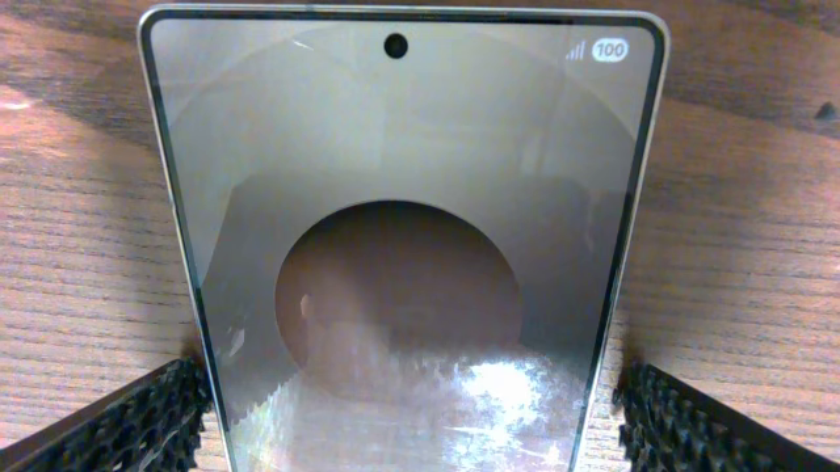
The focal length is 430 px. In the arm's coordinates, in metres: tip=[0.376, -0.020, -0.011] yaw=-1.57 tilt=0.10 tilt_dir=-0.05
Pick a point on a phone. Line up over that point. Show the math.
Phone: at (393, 197)
Where the gripper would land: (419, 387)
Gap right in the picture ≈ -0.005 m
Gap up in the picture ≈ 0.045 m
Picture right, in the arm's axes = (cos(yaw), sin(yaw)) = (cos(-1.57), sin(-1.57)) = (0.001, -1.000)
Picture up, in the arm's axes = (-sin(yaw), cos(yaw)) = (1.000, 0.001)
Move = gap right × picture right + gap up × picture up = -0.005 × (0.001, -1.000) + 0.045 × (1.000, 0.001) = (0.045, 0.005) m
Target = tip + move = (0.376, -0.020) + (0.045, 0.005) = (0.421, -0.015) m
Length of the move = √(0.045² + 0.005²) = 0.045 m
Lined up before the move (within 0.02 m)? 0.045 ≥ 0.02, so no
